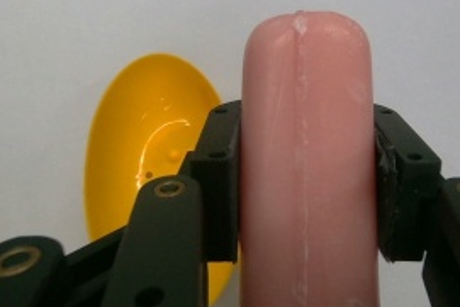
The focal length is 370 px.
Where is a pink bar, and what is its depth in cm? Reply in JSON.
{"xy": [308, 226], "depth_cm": 6.9}
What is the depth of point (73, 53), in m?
0.250
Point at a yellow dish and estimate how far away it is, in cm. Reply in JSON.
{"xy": [160, 99], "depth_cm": 20.0}
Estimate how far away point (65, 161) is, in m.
0.226
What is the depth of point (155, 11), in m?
0.264
